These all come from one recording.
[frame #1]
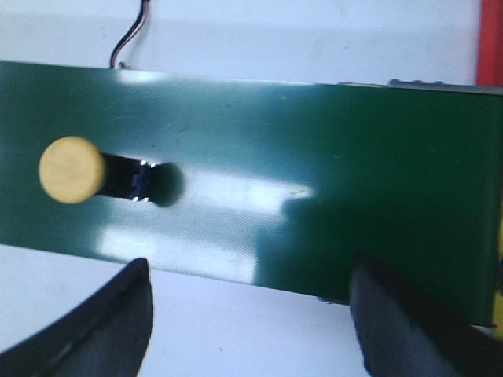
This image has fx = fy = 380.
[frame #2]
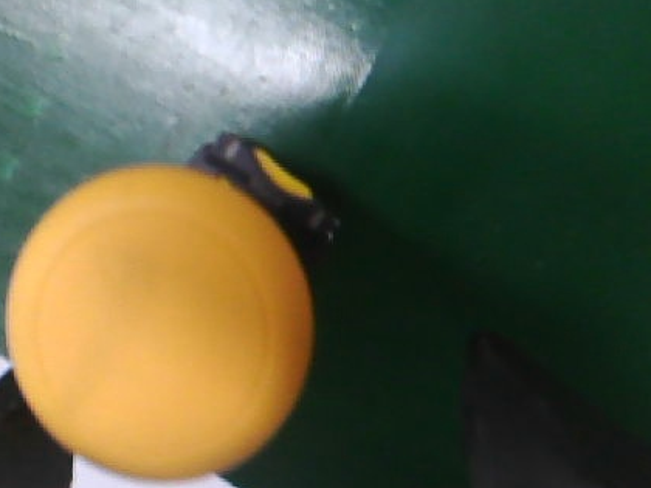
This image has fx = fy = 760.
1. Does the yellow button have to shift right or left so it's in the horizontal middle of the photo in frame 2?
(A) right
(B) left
A
